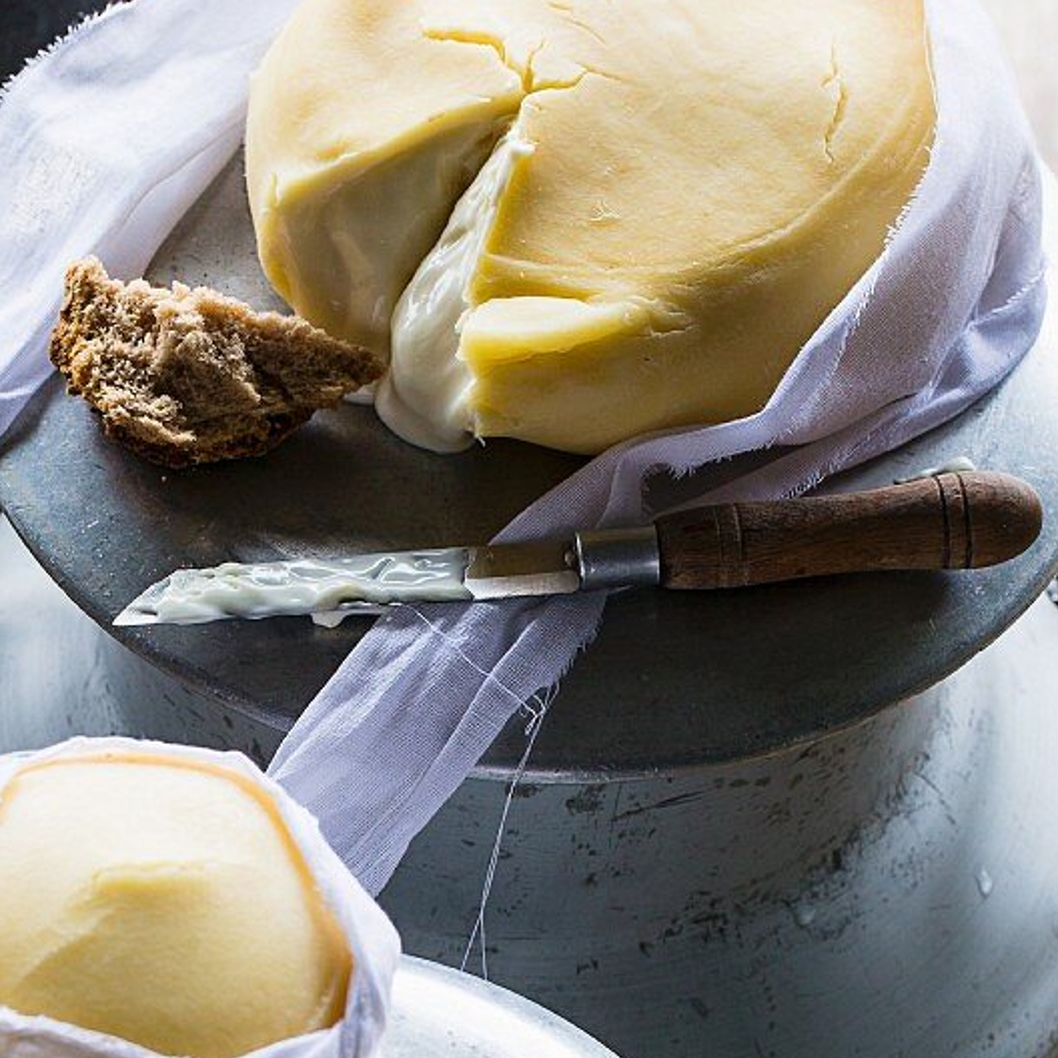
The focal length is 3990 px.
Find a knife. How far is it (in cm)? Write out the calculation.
Pixel: (634, 554)
Edge pixels: (117, 620), (1042, 513)
Span in the image = sqrt((1042 - 117)**2 + (620 - 513)**2) = 931 px
Real span ~ 21.3 cm
Depth = focal length * real span / span in the image = 3990 * 21.3 / 931 = 91.3 cm
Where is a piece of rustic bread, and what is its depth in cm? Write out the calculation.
Pixel: (197, 365)
Edge pixels: (51, 339), (373, 379)
Span in the image = sqrt((373 - 51)**2 + (379 - 339)**2) = 324 px
Real span ~ 7.6 cm
Depth = focal length * real span / span in the image = 3990 * 7.6 / 324 = 93.6 cm
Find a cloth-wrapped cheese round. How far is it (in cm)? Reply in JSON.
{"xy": [592, 139], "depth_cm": 91.5}
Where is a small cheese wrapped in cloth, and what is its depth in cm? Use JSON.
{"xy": [113, 1018], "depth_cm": 75.2}
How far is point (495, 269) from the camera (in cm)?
90.5
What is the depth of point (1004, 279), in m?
0.979
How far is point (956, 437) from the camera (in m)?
0.957
